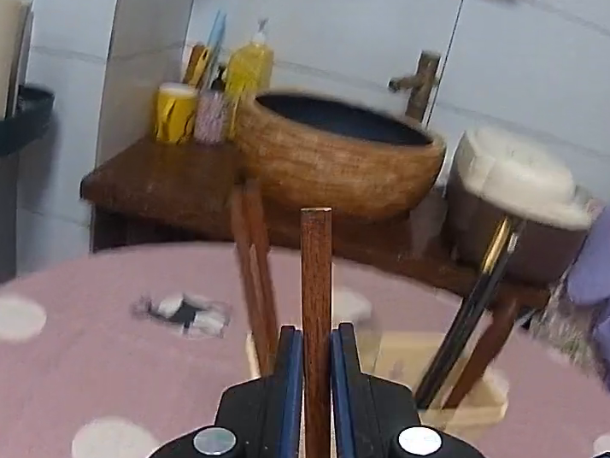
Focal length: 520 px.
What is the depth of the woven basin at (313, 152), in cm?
85.5
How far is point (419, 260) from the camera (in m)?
0.790
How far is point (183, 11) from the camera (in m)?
1.064
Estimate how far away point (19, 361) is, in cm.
39.5
